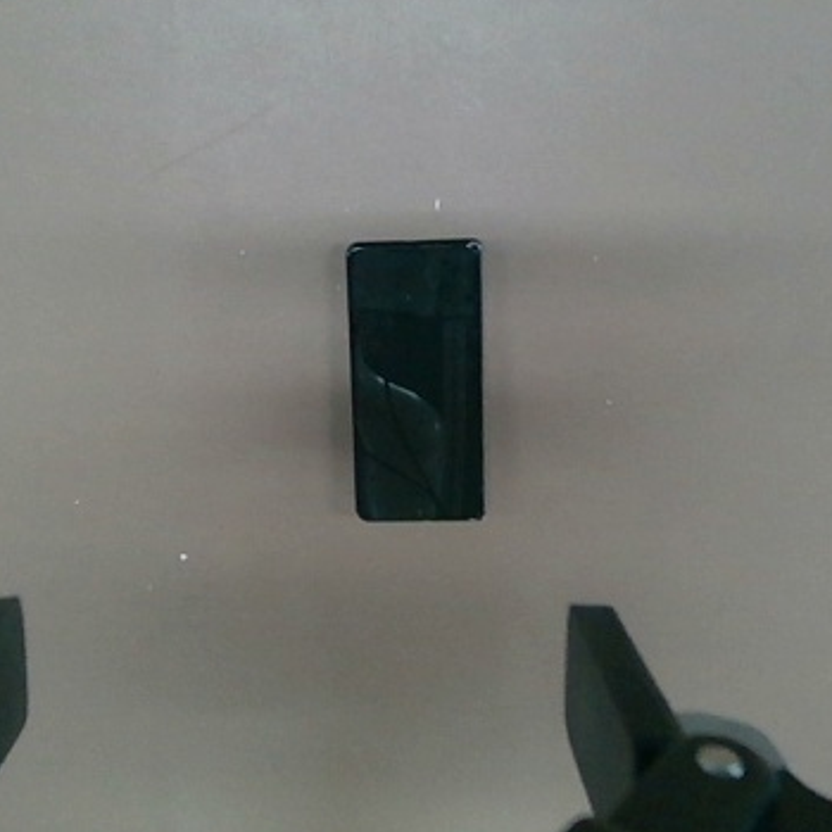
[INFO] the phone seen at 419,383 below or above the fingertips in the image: above
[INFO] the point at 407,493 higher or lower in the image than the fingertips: higher
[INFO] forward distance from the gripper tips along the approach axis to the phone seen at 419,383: 33.4 centimetres
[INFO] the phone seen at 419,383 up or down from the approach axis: down
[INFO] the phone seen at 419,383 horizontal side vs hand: right
